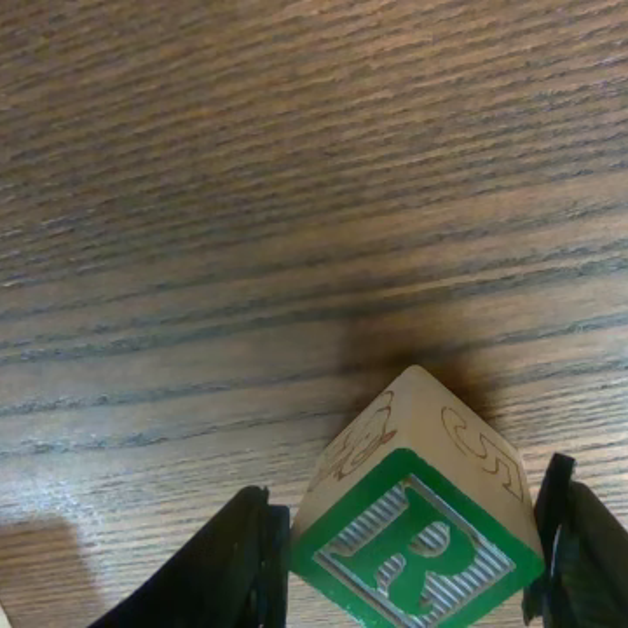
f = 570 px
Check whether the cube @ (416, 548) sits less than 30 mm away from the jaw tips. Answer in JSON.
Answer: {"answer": true}
